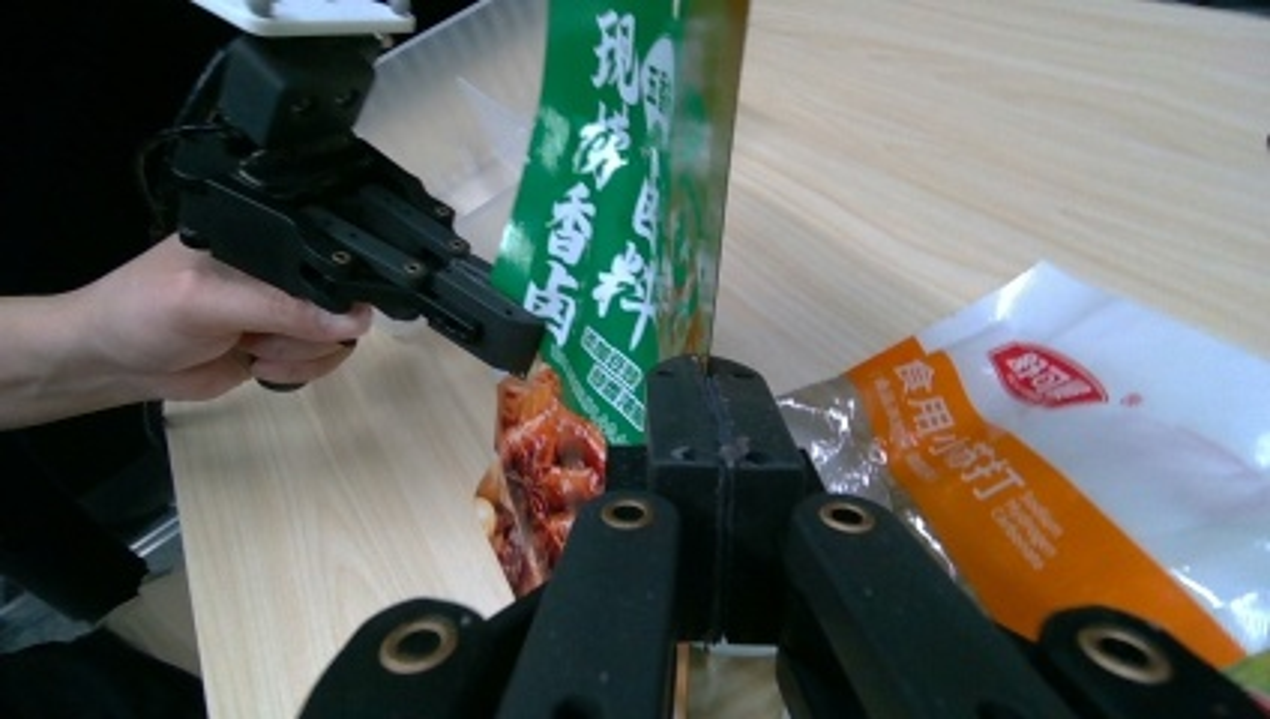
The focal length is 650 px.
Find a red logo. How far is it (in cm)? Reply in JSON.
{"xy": [1046, 381], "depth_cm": 21.9}
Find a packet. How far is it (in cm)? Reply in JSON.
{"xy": [1052, 426], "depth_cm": 19.6}
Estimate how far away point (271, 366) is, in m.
0.28
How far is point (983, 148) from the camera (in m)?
0.34
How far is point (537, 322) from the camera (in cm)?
21.3
